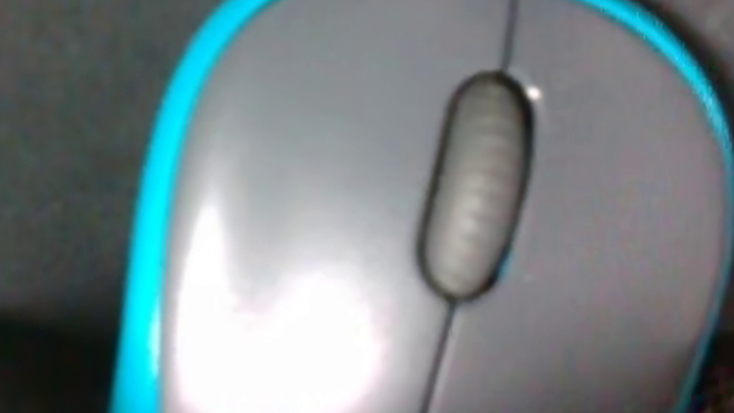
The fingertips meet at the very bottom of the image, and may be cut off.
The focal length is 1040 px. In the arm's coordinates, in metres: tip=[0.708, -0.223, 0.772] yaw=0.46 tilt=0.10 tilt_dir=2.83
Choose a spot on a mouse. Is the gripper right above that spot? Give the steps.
Mouse: at (434, 246)
Where the gripper would land: (279, 409)
Offset right in the image ≈ 0.014 m
Offset up in the image ≈ 0.028 m
Image right, in the arm's axes = (cos(yaw), sin(yaw)) = (cos(0.46), sin(0.46)) = (0.896, 0.444)
Image up, in the arm's axes = (-sin(yaw), cos(yaw)) = (-0.444, 0.896)
Move = offset right × image right + offset up × image up = 0.014 × (0.896, 0.444) + 0.028 × (-0.444, 0.896) = (0.000, 0.031) m
Target = tip + move = (0.708, -0.223) + (0.000, 0.031) = (0.708, -0.192) m
Distance to move = √(0.000² + 0.031²) = 0.031 m
Lined up (within 0.02 m)? 0.031 ≥ 0.02, so no
